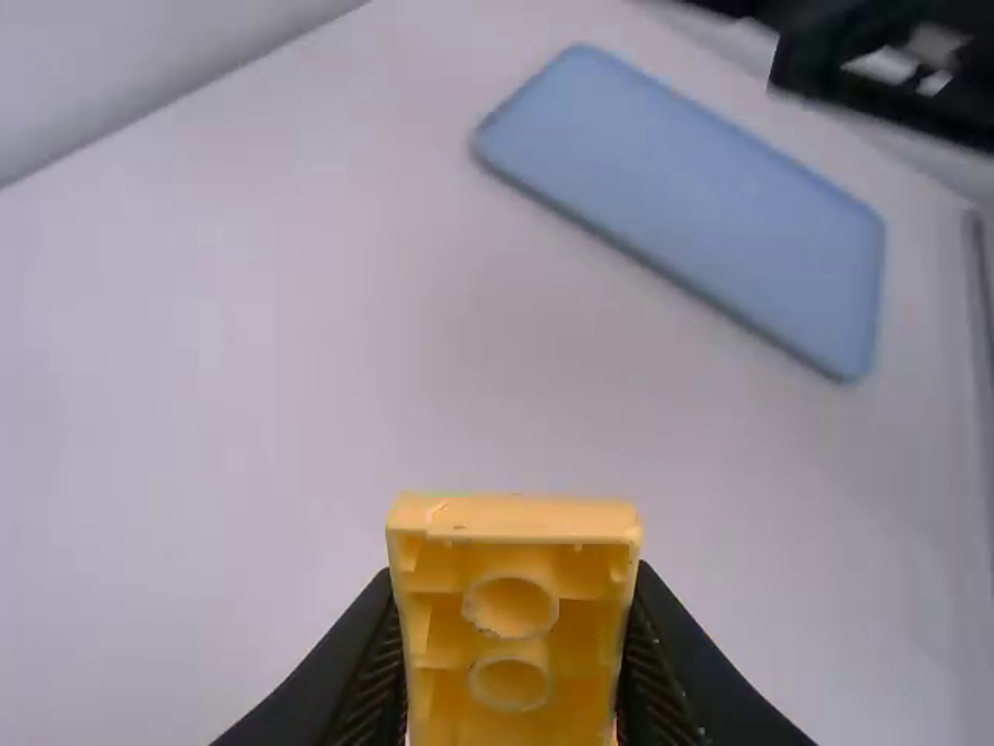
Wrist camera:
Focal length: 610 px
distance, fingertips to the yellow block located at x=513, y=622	1.5 cm
